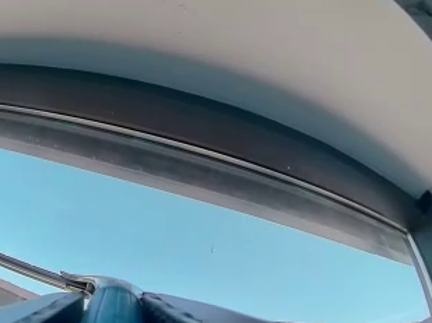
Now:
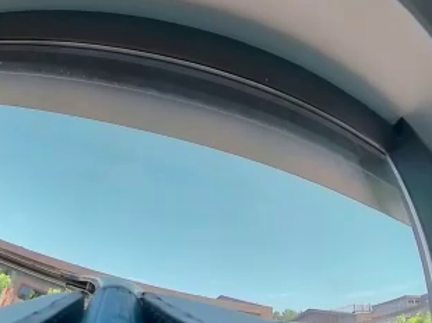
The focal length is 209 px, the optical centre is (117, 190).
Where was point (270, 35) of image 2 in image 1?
[293, 100]
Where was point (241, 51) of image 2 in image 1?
[252, 120]
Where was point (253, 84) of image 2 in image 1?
[266, 168]
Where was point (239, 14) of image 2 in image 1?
[254, 70]
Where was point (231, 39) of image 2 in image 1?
[239, 104]
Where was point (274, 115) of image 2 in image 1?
[288, 203]
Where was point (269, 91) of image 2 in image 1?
[286, 176]
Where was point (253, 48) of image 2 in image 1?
[268, 116]
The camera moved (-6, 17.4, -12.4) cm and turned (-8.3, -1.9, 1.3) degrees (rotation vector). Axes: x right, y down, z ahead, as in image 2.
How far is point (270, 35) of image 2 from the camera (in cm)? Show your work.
In image 1: (293, 100)
Lens distortion: too large to triangulate
Estimated depth ≈ 37.5 cm
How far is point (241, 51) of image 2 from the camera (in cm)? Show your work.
In image 1: (252, 120)
Lens distortion: too large to triangulate
Estimated depth ≈ 42.8 cm
